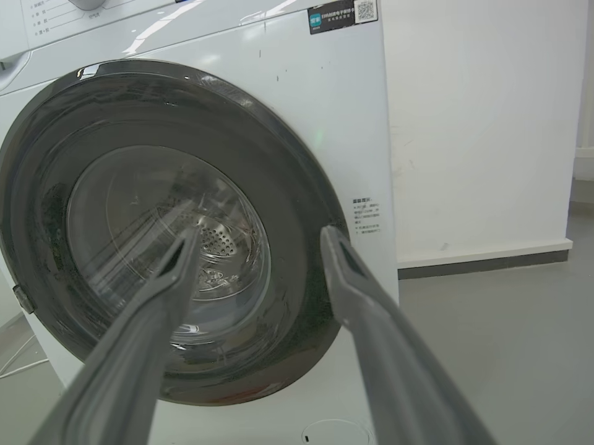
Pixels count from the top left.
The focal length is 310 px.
depth reading for the spot at pixel (x=564, y=138): 36.7 in
shallower of the spot at pixel (x=184, y=149) and the spot at pixel (x=517, y=137): the spot at pixel (x=184, y=149)
the spot at pixel (x=263, y=383) distance from lens: 17.7 in
